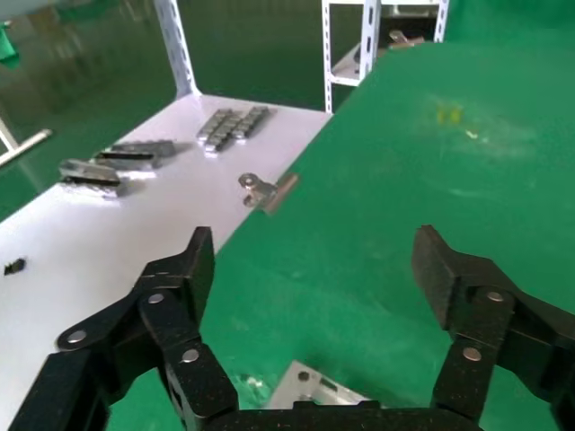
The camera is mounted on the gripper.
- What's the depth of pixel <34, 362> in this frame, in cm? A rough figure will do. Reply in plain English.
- Pixel <34, 362> has a depth from the camera of 47 centimeters.
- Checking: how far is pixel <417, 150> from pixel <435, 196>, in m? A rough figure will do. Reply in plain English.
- Pixel <435, 196> lies at a distance from pixel <417, 150> of about 0.10 meters.
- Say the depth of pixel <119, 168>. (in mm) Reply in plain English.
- Pixel <119, 168> appears at a camera distance of 813 millimeters.
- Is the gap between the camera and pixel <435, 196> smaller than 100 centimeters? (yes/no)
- Yes.
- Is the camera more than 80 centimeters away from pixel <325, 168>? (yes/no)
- No.
